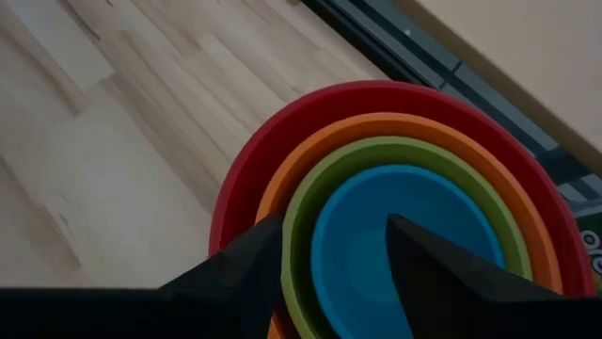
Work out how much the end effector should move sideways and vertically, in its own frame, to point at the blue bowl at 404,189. The gripper should go 7.4 cm right and 4.9 cm down.
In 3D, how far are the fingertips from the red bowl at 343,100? 15.4 cm in a straight line.
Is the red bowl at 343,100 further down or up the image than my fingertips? The red bowl at 343,100 is further up in the image.
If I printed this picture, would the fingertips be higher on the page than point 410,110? No.
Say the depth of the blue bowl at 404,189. Somewhere near 25.7 cm.
